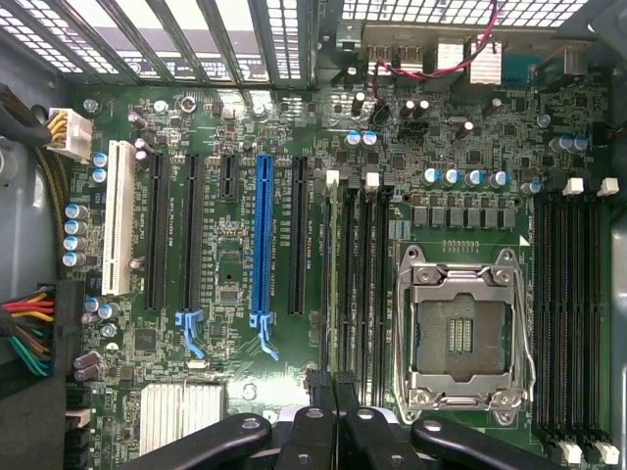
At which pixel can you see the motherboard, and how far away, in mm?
(240,393), 222 mm

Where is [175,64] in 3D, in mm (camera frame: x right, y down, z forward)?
(-74, -95, 206)

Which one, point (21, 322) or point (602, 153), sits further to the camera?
point (602, 153)

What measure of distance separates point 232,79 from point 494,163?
0.530ft

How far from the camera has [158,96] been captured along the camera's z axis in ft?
0.750

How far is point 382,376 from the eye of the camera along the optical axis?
22.2cm

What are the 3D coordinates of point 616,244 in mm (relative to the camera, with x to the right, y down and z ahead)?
(181, 3, 227)

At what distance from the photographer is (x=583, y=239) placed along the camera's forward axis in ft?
0.747

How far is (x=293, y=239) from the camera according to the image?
0.224 metres

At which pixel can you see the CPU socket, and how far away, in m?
(460,322), 0.223 m

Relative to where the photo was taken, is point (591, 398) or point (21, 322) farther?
point (591, 398)

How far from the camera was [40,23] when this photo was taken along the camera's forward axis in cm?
16.9

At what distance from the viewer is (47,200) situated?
217mm

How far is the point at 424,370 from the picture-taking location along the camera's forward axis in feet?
0.724

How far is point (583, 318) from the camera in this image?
0.740 feet

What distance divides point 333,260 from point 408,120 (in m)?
0.091

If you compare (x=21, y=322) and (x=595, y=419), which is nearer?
(x=21, y=322)

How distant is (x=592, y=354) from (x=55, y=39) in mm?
332

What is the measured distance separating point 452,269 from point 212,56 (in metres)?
0.175
